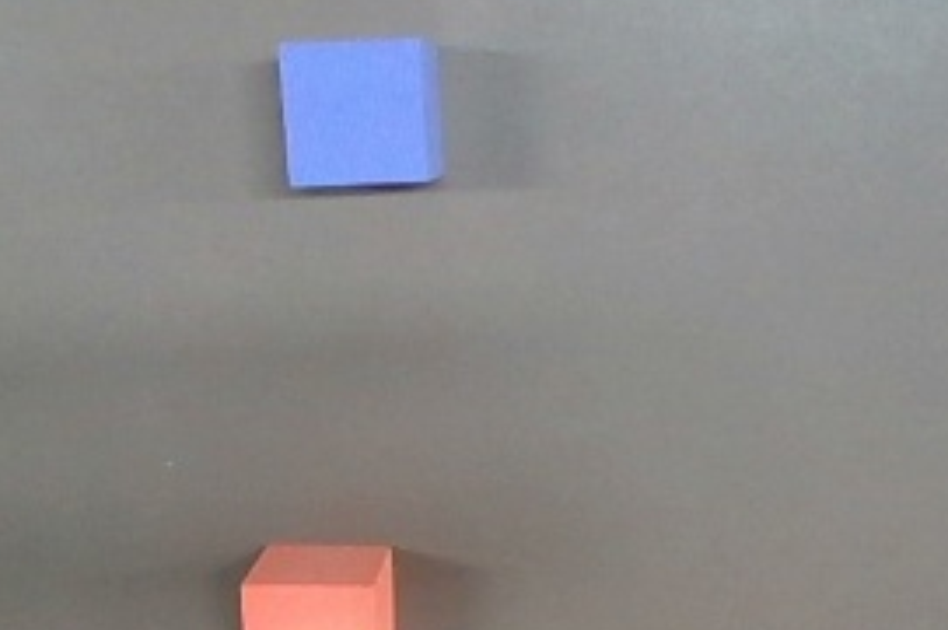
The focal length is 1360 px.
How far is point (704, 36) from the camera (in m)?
0.61
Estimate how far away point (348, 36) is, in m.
0.62
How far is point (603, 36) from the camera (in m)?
0.61
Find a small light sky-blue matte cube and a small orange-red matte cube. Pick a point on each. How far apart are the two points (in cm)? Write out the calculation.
Small light sky-blue matte cube: pixel (358, 99), depth ≈ 57.5 cm
Small orange-red matte cube: pixel (313, 600), depth ≈ 61.6 cm
Gap in the image plane ≈ 22.0 cm
Depth gap = 61.6 − 57.5 = 4.1 cm
Distance = √(gap in the image plane² + depth gap²) = √(22.0² + 4.1²) = 22.4 cm
